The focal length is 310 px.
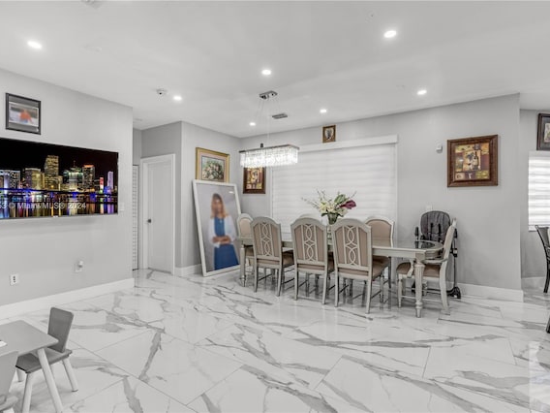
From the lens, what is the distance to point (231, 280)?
5.17 meters

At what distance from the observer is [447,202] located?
4.50 meters

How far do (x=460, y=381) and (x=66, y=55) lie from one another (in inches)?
175

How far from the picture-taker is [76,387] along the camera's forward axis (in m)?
2.07

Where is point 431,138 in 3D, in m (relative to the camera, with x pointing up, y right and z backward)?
(1.02, 2.34, -4.64)

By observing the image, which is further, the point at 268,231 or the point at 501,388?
the point at 268,231

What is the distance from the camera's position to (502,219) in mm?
4148

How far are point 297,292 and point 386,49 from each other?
3.05 metres

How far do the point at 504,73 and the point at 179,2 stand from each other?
137 inches

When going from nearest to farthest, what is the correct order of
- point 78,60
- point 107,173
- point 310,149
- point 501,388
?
point 501,388
point 78,60
point 107,173
point 310,149

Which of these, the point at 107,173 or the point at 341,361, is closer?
the point at 341,361

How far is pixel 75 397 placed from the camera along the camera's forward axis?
200cm

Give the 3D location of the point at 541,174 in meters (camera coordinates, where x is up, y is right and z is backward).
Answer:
(0.53, 4.31, -5.03)

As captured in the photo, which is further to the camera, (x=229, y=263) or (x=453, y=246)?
(x=229, y=263)

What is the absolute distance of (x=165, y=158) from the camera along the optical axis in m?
5.55

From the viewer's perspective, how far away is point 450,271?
4.49 meters

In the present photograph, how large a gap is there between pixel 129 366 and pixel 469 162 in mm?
4687

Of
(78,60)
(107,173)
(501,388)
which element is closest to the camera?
(501,388)

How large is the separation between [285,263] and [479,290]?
8.83ft

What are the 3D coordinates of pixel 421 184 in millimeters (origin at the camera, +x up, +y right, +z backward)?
(331, 2224, -4706)

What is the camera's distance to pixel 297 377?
2.24 m

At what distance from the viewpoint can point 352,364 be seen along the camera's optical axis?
2436 mm

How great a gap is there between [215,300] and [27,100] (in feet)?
10.6
